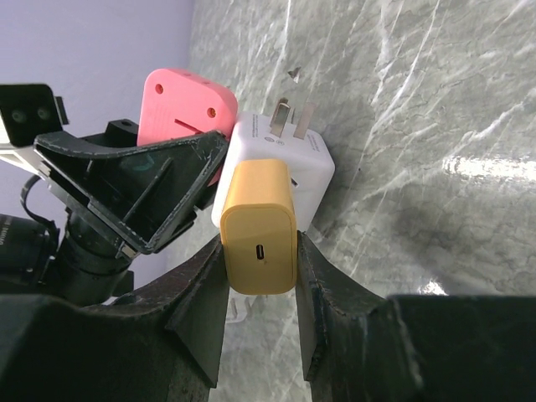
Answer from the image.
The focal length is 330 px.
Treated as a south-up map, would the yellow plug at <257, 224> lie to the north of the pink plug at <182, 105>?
Yes
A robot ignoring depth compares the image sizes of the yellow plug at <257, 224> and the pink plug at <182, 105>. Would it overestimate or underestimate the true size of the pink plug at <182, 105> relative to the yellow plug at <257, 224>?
Underestimate
